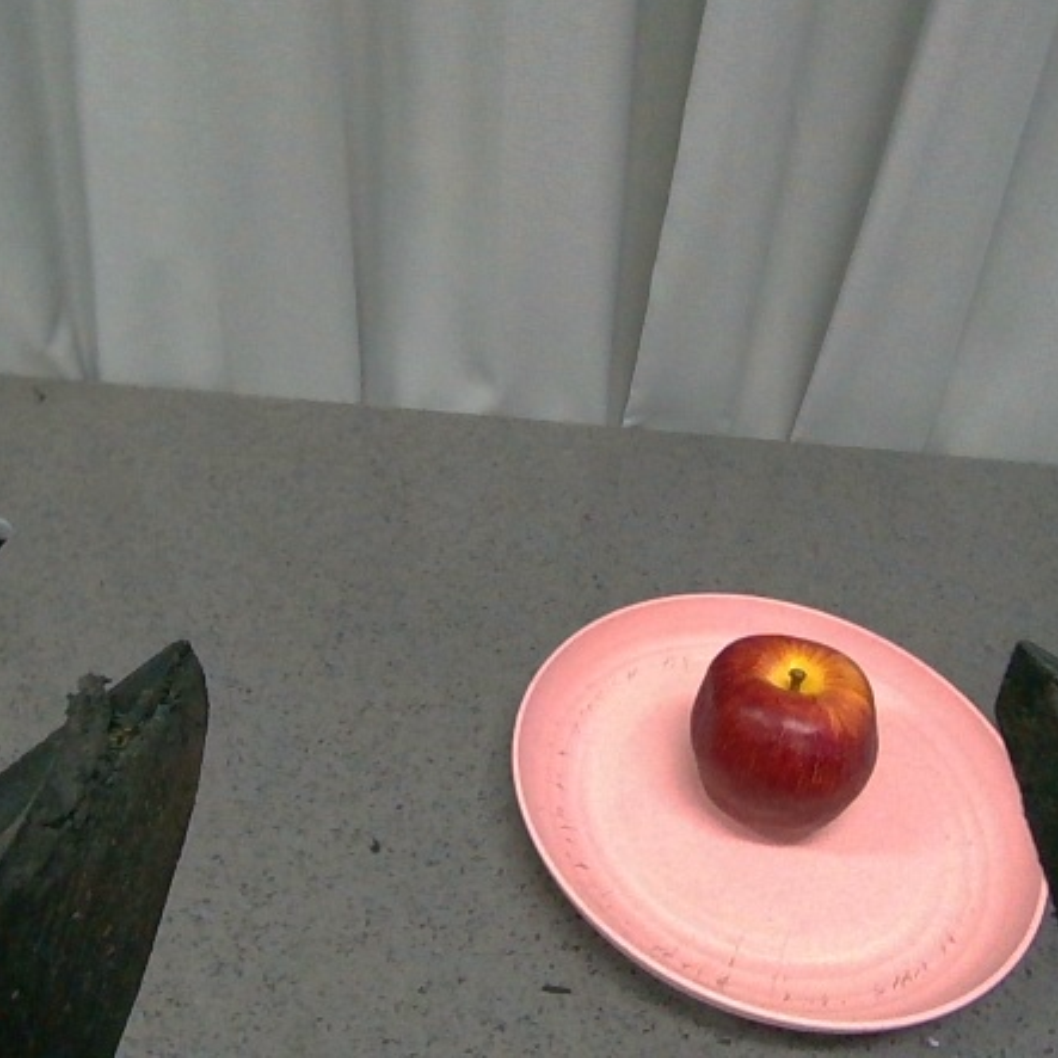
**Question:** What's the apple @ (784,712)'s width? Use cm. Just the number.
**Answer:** 7.4

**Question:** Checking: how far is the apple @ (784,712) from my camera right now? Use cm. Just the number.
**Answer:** 37.9

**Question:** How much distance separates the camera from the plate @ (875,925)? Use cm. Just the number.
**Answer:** 38.2

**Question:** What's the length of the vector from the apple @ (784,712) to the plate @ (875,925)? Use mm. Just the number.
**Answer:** 95

